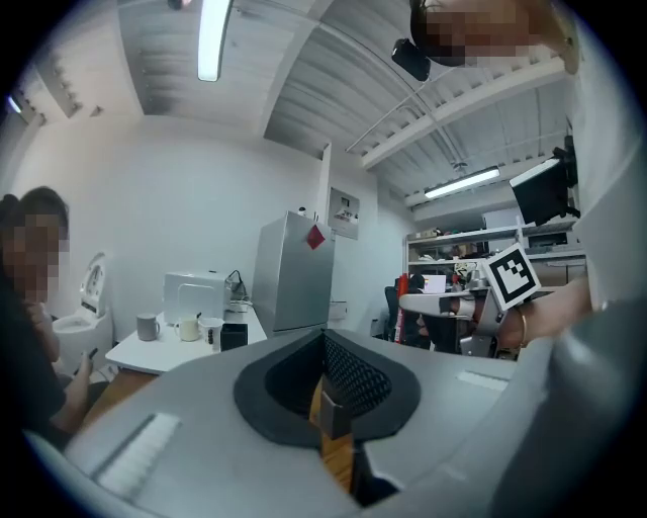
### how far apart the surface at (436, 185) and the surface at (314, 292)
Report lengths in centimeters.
332 cm.

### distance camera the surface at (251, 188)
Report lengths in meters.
1.55 m.

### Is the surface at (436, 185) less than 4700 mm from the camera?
Yep.

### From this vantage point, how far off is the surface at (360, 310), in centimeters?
198 cm.

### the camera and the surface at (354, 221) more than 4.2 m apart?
Nope.

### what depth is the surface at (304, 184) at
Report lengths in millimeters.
1920 mm.

